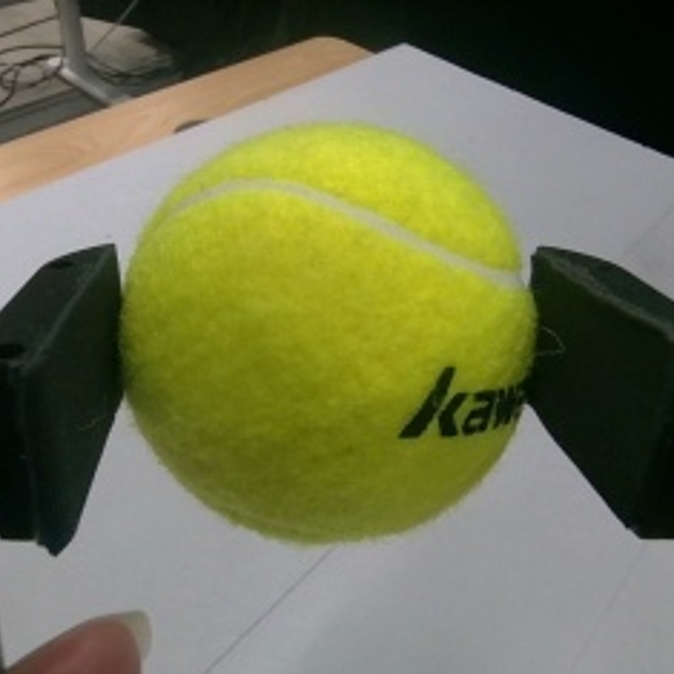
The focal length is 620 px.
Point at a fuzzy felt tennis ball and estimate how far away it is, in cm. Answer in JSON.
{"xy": [328, 331], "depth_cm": 6.6}
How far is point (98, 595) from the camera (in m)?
0.230
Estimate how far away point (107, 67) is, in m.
2.100
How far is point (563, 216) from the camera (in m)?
0.434
